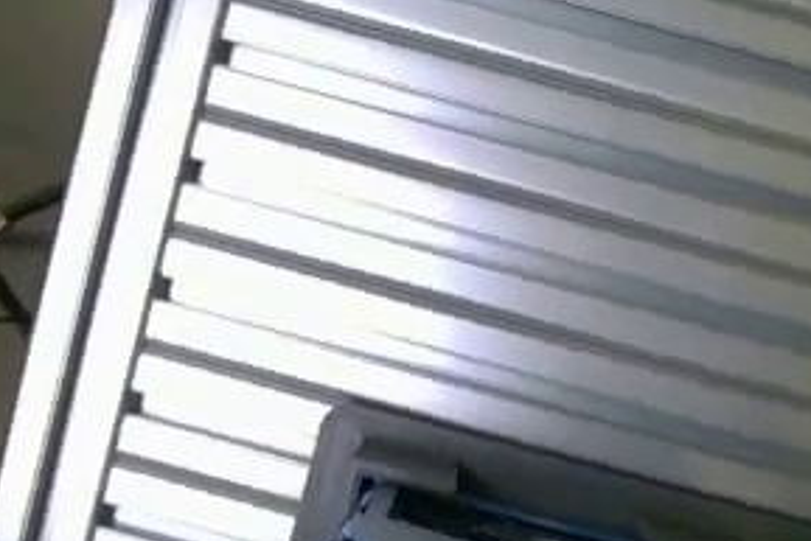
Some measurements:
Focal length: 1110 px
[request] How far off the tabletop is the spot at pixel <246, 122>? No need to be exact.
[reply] Its height is 0 mm.
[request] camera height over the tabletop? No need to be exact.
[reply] The camera is at 369 mm.
